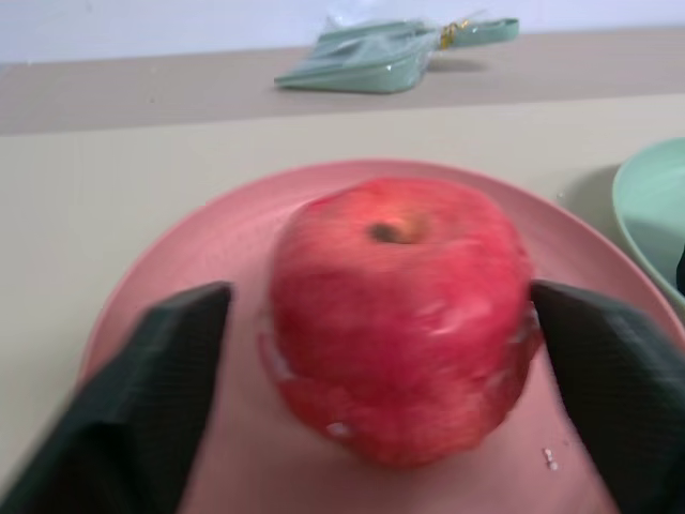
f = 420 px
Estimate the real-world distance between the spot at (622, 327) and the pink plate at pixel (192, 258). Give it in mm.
157 millimeters.
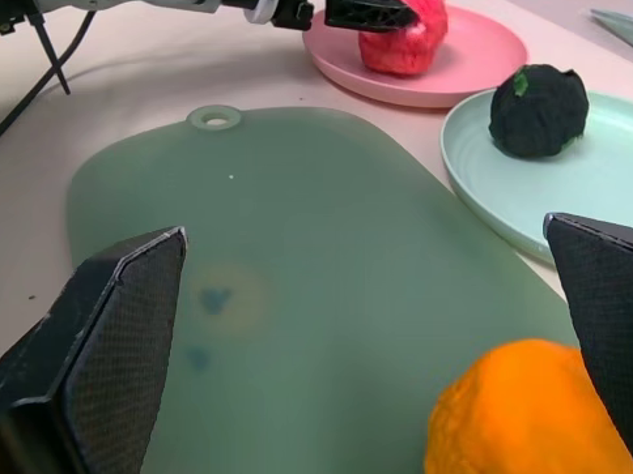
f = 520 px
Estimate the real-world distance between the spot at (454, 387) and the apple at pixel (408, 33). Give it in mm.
289 millimeters.
